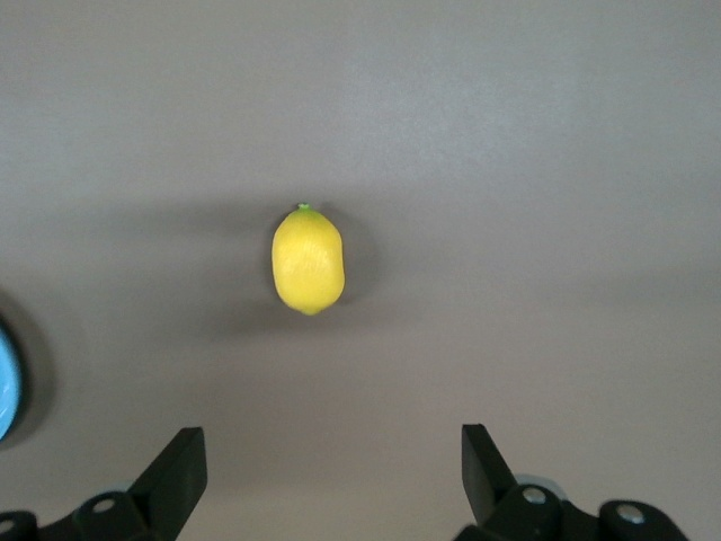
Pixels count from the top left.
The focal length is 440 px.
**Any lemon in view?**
Yes.

